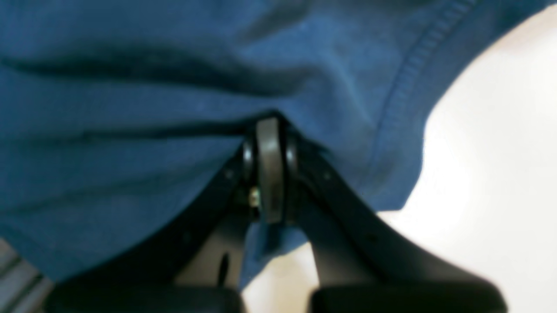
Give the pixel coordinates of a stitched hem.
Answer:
(409, 78)

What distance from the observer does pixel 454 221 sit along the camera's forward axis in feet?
0.529
